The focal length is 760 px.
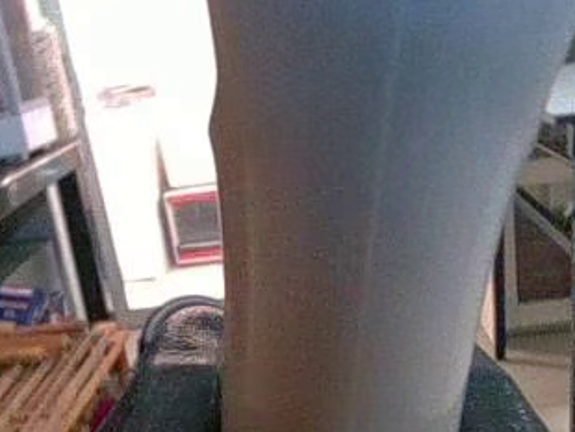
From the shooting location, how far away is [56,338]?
1088 mm

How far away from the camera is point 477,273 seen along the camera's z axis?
5.8cm

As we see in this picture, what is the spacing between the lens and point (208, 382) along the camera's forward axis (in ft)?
0.224

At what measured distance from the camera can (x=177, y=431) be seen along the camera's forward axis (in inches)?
2.47
